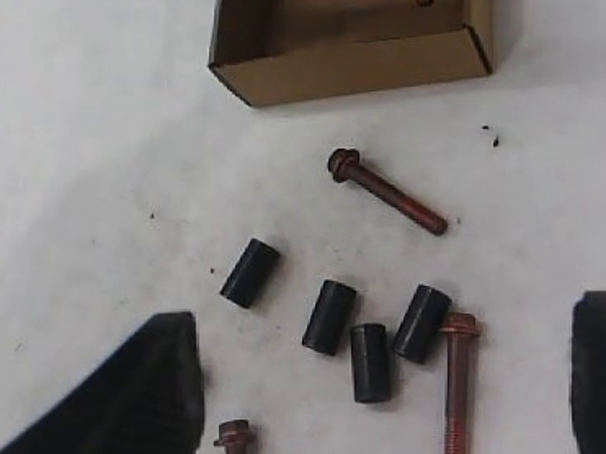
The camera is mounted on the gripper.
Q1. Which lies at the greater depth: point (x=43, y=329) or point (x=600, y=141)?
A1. point (x=43, y=329)

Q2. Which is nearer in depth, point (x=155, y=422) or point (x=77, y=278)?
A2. point (x=155, y=422)

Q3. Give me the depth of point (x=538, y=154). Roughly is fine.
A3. around 407 mm

